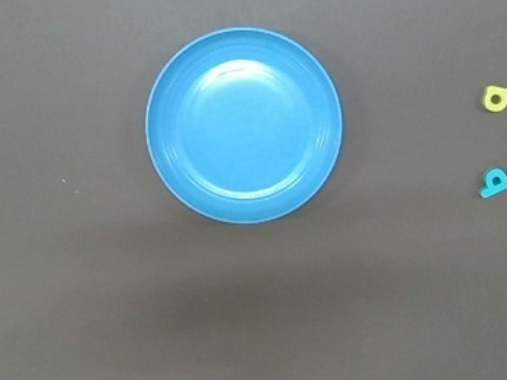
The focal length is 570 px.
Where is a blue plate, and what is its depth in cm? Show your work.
Position in the image: (244, 116)
Edge pixels: (145, 125), (342, 125)
Size in pixels = 342 − 145 = 197 px
Actual size ≈ 19.8 cm
Distance = focal length × actual size ÷ size in pixels = 570 × 19.8 ÷ 197 = 57.3 cm
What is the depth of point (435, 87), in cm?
58.1
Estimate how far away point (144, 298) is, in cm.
62.7
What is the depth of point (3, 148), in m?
0.599
